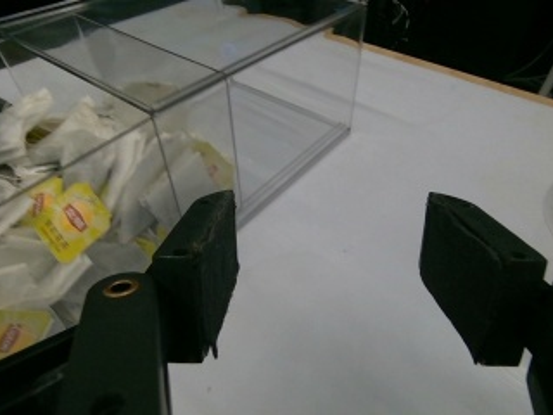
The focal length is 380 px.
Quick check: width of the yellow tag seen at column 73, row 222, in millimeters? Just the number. 30
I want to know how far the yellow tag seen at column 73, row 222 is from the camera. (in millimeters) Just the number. 172
